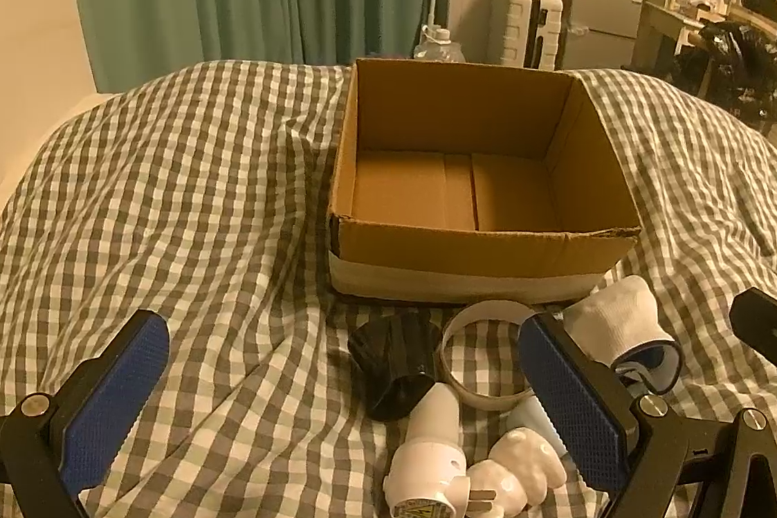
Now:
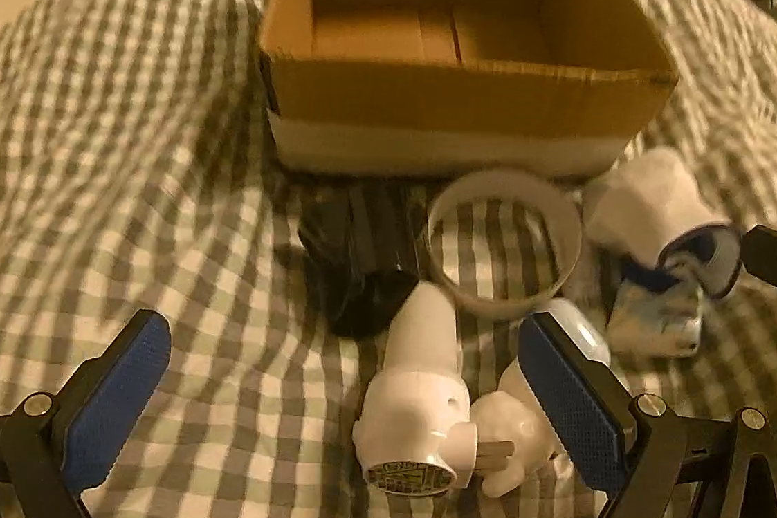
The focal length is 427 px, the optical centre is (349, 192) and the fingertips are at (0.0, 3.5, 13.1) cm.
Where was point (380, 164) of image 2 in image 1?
[410, 294]
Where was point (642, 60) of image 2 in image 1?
[614, 216]
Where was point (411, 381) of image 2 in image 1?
[425, 448]
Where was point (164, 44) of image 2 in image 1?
[233, 171]
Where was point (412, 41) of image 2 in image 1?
[437, 184]
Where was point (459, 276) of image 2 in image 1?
[464, 379]
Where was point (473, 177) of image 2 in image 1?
[478, 306]
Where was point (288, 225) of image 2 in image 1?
[337, 336]
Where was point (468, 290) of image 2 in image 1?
[469, 388]
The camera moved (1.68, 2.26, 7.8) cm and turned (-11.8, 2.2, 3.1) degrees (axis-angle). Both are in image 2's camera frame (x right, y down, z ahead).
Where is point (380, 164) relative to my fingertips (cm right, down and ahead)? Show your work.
Same point in image 1: (410, 294)
Lens distortion: too large to triangulate
Estimated depth ≈ 22.9 cm
Right of the camera = (x - centre x) · depth / focal length = (380 - 349) · 22.9 / 427 = 1.7 cm
Down from the camera = (y - centre y) · depth / focal length = (164 - 192) · 22.9 / 427 = -1.5 cm
From the fingertips = (right, down, depth) - fingertips = (1.7, -1.5, 22.9) - (0.0, 3.5, 13.1) = (1.7, -5.0, 9.8) cm
Between the fingers? no
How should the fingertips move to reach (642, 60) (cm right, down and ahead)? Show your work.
Same point in image 1: (614, 216)
Lens distortion: too large to triangulate
Estimated depth ≈ 20.8 cm
Right of the camera ≈ 18.0 cm
Down from the camera ≈ -8.1 cm
From the fingertips = (right, down, depth) - fingertips = (18.0, -8.1, 20.8) - (0.0, 3.5, 13.1) = (18.0, -11.6, 7.7) cm
Between the fingers? no
